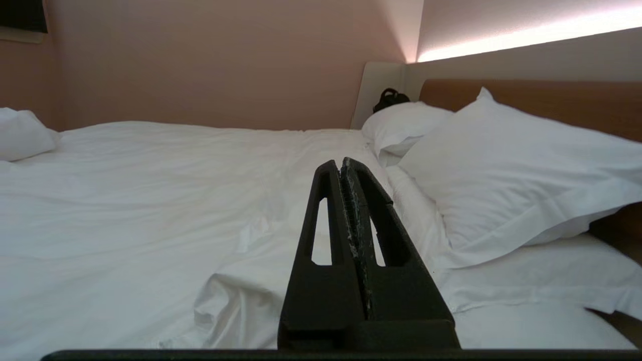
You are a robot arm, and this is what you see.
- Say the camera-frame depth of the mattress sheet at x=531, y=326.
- It's 57.6 centimetres away.
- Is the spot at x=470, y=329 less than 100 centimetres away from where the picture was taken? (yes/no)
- yes
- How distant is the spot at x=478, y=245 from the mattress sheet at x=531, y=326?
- About 16.2 centimetres apart.
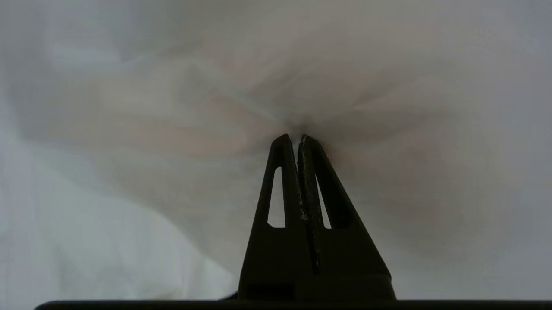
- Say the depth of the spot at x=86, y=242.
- It's 27.8 centimetres away.
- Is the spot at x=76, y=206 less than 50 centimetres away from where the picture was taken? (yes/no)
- yes
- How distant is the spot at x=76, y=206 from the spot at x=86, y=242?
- About 4.9 centimetres apart.
